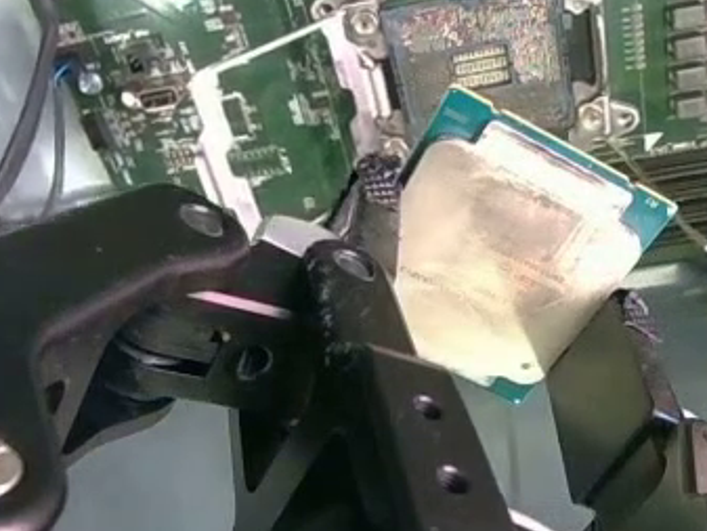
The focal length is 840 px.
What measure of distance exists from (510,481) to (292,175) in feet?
0.456

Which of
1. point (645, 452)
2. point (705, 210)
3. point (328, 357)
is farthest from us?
point (705, 210)

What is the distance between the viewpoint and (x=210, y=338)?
10.5cm

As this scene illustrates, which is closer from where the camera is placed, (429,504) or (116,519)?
(429,504)

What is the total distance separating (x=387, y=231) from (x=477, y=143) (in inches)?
0.85

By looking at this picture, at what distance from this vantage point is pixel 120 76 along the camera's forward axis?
303 millimetres

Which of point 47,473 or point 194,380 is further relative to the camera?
point 194,380

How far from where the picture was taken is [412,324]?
0.504 ft

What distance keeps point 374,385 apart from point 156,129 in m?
0.244

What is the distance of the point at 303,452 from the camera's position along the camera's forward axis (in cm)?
9.6

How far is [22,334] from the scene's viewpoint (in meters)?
0.076

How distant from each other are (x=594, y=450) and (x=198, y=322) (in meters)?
0.067

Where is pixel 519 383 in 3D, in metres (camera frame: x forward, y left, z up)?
(0.159, -0.032, -0.023)

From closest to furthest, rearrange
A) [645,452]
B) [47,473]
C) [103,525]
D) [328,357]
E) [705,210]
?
[47,473]
[328,357]
[645,452]
[103,525]
[705,210]

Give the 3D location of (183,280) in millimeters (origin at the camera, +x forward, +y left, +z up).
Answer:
(98, 19, -2)

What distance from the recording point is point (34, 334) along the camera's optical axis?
0.252 feet

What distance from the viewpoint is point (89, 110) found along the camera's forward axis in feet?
1.016

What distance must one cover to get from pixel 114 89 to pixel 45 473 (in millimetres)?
260

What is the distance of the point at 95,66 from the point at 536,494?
206 millimetres

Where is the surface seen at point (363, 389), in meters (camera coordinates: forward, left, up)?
(0.086, -0.001, -0.013)

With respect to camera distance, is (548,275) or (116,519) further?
(116,519)

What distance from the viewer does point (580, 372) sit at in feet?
0.477

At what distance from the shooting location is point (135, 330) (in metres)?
0.101
